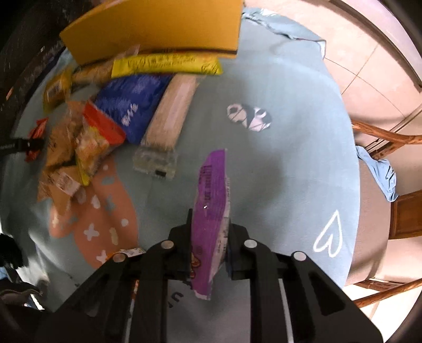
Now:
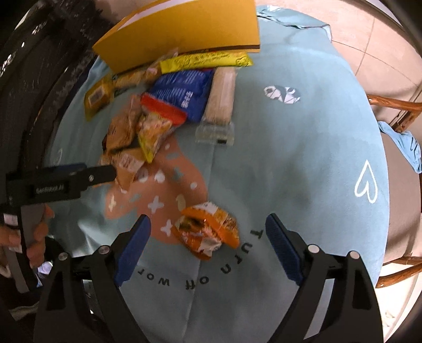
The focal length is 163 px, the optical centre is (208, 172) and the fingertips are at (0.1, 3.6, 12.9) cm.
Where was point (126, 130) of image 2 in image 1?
[66, 143]
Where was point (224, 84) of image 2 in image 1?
[175, 99]
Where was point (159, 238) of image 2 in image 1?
[94, 265]
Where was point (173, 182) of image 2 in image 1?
[107, 212]
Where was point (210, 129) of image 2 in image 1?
[148, 156]
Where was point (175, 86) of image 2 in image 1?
[120, 96]
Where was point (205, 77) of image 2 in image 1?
[159, 86]
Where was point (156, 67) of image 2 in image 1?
[110, 66]
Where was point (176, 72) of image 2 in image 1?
[127, 76]
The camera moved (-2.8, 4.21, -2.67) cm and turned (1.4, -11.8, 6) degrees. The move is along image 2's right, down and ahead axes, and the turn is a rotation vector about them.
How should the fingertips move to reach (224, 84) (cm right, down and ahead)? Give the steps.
Match in image 1: (175, 99)
Lens distortion: too large to triangulate
Estimated depth ≈ 18.1 cm
Right of the camera ≈ 1.9 cm
Down from the camera ≈ -11.0 cm
Offset = (right, down, depth) - fingertips = (1.9, -11.0, 18.1) - (0.1, 3.6, 12.9) = (1.8, -14.6, 5.2) cm
If I closed now, would that point be between the fingertips? no
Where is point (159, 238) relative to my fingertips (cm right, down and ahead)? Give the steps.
Match in image 1: (94, 265)
Lens distortion: too large to triangulate
Estimated depth ≈ 16.7 cm
Right of the camera ≈ -5.6 cm
Down from the camera ≈ 7.4 cm
Offset = (right, down, depth) - fingertips = (-5.6, 7.4, 16.7) - (0.1, 3.6, 12.9) = (-5.7, 3.8, 3.8) cm
If I closed now, would that point be between the fingertips? no
